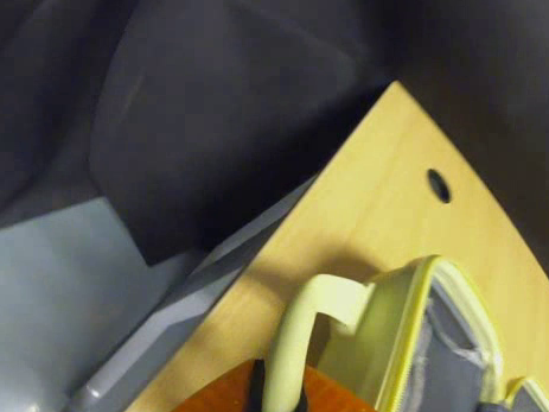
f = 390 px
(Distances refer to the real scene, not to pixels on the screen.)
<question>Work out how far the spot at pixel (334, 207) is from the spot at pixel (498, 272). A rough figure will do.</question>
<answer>About 35 centimetres, straight-line.</answer>
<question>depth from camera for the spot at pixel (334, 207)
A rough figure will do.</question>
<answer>I'd estimate 36 centimetres.</answer>
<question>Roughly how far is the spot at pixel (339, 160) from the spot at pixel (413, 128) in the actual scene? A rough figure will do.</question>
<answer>I'd say 22 centimetres.</answer>
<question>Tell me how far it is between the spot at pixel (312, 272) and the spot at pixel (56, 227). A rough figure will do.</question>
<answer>~86 centimetres</answer>
